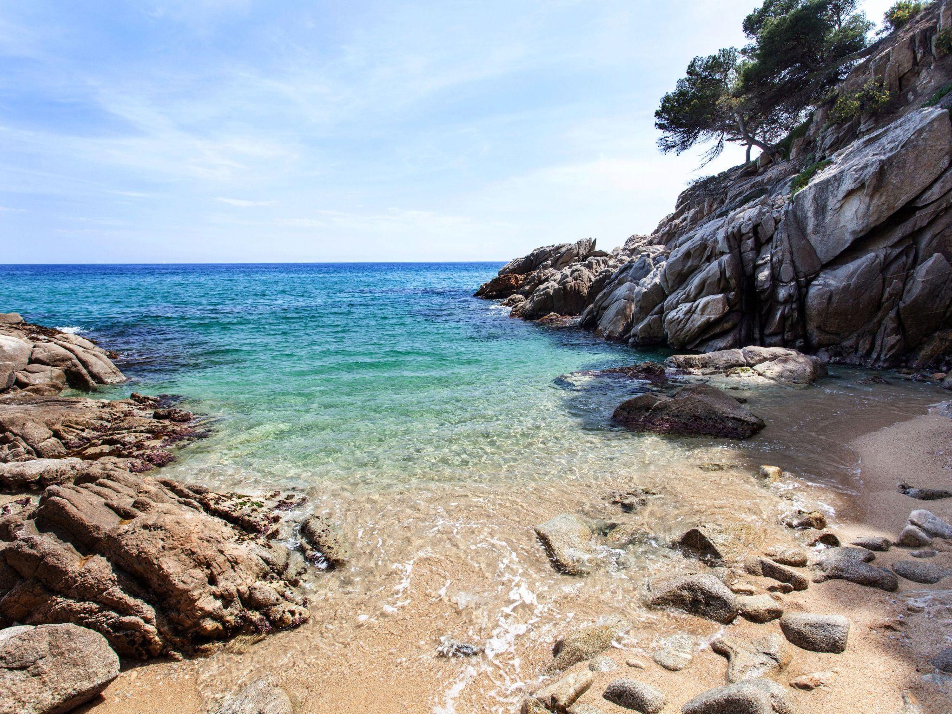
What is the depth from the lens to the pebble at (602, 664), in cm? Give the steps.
Edge pixels: (588, 665), (616, 665)
True size parallel to the image plane ≈ 30.7 cm
Apparent size = 616 - 588 = 28 px
Focal length ≈ 450 px
Depth = focal length · true size / apparent size = 450 · 30.7 / 28 = 493.4 cm
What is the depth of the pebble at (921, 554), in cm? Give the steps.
Edge pixels: (909, 553), (938, 553)
True size parallel to the image plane ≈ 39.9 cm
Apparent size = 938 - 909 = 29 px
Depth = focal length · true size / apparent size = 450 · 39.9 / 29 = 619.1 cm
